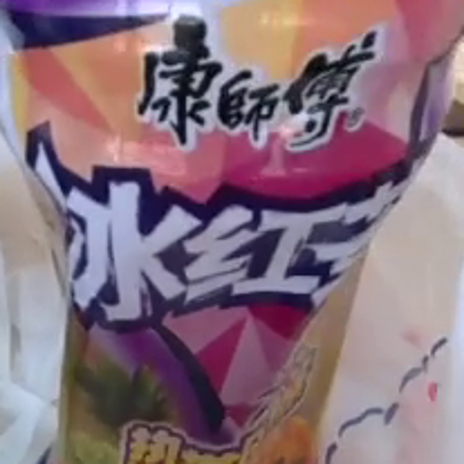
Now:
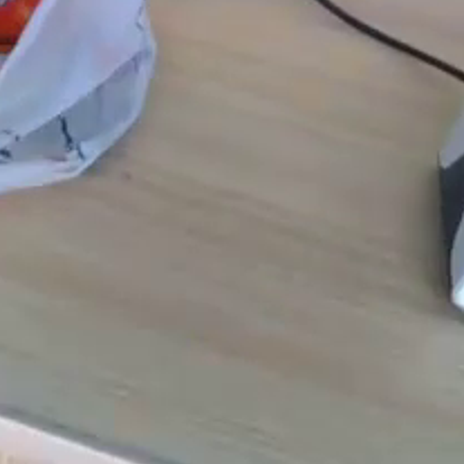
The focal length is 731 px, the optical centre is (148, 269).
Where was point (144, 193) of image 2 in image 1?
out of view
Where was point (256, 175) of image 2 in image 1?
out of view
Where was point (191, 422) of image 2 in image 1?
out of view
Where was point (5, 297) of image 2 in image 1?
out of view
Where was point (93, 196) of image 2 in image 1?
out of view
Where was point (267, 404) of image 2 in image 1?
out of view
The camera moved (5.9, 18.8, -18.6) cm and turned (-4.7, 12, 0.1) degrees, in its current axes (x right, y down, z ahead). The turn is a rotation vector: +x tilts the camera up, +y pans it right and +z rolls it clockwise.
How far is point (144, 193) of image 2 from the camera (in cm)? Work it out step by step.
Same point in image 1: out of view, so can't triangulate
Depth ≈ 28.0 cm
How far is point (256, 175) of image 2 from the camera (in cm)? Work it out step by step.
Same point in image 1: out of view, so can't triangulate
Depth ≈ 30.0 cm
